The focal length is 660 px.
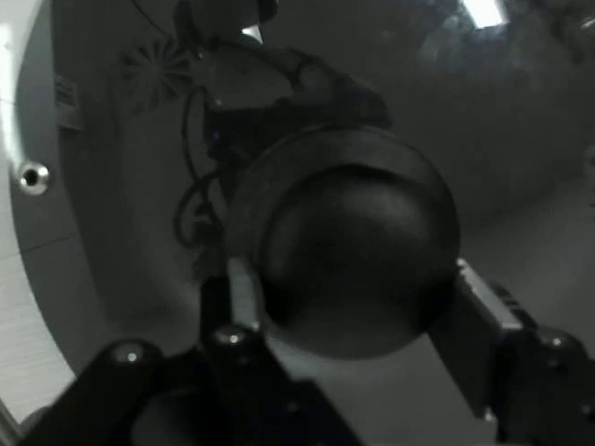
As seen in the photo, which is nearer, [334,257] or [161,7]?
[334,257]

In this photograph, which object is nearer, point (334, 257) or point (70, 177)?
point (334, 257)

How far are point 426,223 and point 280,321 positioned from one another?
1.60 inches

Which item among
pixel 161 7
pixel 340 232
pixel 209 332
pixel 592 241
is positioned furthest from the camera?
pixel 592 241

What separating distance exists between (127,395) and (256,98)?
118 mm

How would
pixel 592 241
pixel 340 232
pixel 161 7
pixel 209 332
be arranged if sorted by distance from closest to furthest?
1. pixel 209 332
2. pixel 340 232
3. pixel 161 7
4. pixel 592 241

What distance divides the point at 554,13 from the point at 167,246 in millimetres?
134

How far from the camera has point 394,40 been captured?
7.87 inches

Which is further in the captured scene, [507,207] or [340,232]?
[507,207]

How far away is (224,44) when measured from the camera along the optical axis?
0.198m

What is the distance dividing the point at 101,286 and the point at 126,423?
0.389ft

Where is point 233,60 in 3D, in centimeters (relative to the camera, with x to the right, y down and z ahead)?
(-1.9, -4.9, 19.9)

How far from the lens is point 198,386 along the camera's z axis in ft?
0.385

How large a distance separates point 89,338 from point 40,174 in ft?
0.185

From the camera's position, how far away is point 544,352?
128 mm

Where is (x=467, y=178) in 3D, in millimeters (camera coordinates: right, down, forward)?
(51, -14, 210)

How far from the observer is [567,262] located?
216mm

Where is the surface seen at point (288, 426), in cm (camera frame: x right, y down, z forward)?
(-0.1, 2.9, 9.4)

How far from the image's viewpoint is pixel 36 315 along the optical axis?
32.4 cm

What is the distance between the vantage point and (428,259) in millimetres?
154

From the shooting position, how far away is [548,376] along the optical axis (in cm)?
11.6

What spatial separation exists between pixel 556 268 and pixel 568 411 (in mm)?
121

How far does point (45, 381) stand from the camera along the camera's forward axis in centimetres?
33.1
